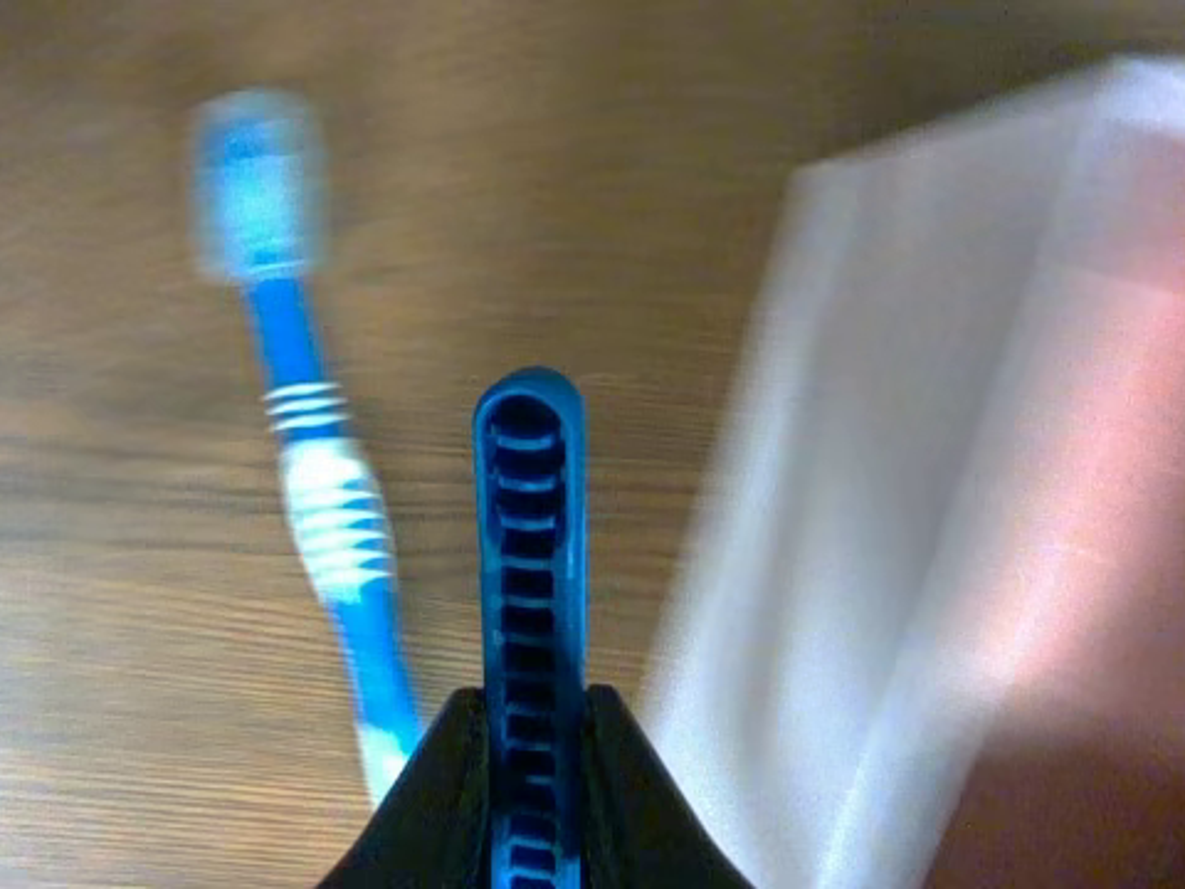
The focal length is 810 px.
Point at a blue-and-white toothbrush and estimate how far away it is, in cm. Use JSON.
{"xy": [257, 149], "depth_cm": 17.2}
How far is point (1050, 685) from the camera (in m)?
0.230
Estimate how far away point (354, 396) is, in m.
0.186
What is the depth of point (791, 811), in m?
0.224
